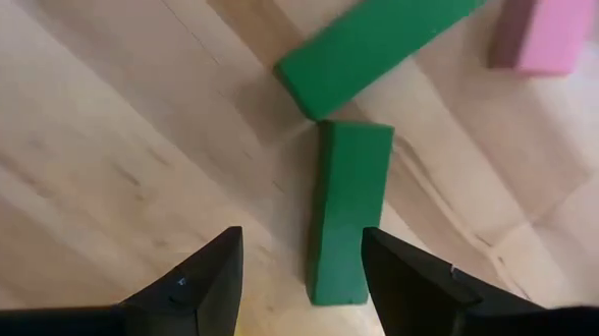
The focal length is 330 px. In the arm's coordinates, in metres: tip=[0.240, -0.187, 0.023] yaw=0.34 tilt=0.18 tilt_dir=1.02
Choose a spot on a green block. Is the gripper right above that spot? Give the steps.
Green block: pixel (342, 208)
Spot straight below the gripper: (292, 205)
Gap right in the picture ≈ 0.018 m
Gap up in the picture ≈ 0.001 m
Picture right, in the arm's axes = (cos(yaw), sin(yaw)) = (cos(0.34), sin(0.34)) = (0.943, 0.333)
Picture up, in the arm's axes = (-sin(yaw), cos(yaw)) = (-0.333, 0.943)
Move = gap right · picture right + gap up · picture up = 0.018 · (0.943, 0.333) + 0.001 · (-0.333, 0.943) = (0.017, 0.007) m
Goal = tip + move = (0.240, -0.187) + (0.017, 0.007) = (0.257, -0.180) m
Distance to move = √(0.017² + 0.007²) = 0.018 m
Lined up (within 0.02 m)? 0.018 < 0.02, so yes
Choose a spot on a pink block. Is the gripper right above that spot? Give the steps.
Pink block: pixel (549, 37)
Spot straight below the gripper: (292, 205)
Gap right in the picture ≈ 0.105 m
Gap up in the picture ≈ 0.070 m
Picture right, in the arm's axes = (cos(yaw), sin(yaw)) = (cos(0.34), sin(0.34)) = (0.943, 0.333)
Picture up, in the arm's axes = (-sin(yaw), cos(yaw)) = (-0.333, 0.943)
Move = gap right · picture right + gap up · picture up = 0.105 · (0.943, 0.333) + 0.070 · (-0.333, 0.943) = (0.076, 0.101) m
Goal = tip + move = (0.240, -0.187) + (0.076, 0.101) = (0.316, -0.086) m
Distance to move = √(0.076² + 0.101²) = 0.126 m
Lined up (within 0.02 m)? 0.126 ≥ 0.02, so no
